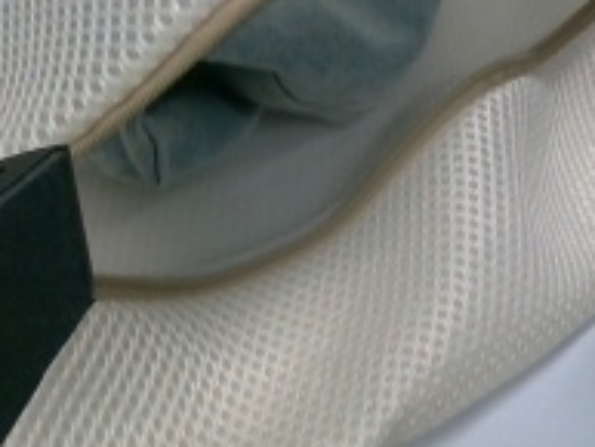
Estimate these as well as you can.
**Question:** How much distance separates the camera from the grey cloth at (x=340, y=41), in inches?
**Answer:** Maybe 6.9 in.

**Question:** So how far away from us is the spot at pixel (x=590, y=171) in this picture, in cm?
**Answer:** Approximately 21.9 cm.

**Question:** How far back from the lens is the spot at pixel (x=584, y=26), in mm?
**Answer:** 252 mm from the camera.

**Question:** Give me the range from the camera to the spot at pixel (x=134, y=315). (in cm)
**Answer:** It's about 17.2 cm away.

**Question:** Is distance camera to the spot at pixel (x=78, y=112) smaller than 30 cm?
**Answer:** yes

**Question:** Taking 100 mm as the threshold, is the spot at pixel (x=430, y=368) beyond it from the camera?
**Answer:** yes

